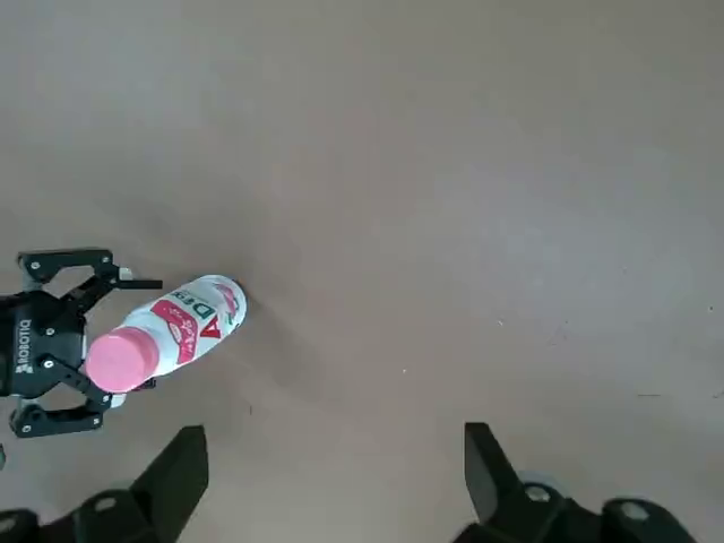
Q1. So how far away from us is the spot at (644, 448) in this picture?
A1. ~19.2 inches

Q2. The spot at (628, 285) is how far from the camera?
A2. ~18.3 inches

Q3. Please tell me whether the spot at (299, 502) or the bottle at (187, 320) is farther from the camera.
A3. the spot at (299, 502)

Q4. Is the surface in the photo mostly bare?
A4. Yes, it's mostly bare.

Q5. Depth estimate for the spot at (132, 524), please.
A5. ~3.4 inches

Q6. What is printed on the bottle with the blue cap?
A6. The bottle's cap is pink, not blue, and its label has red, pink and green printing on white.

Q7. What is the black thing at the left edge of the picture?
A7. It is a black robotic gripper with two jointed fingers.

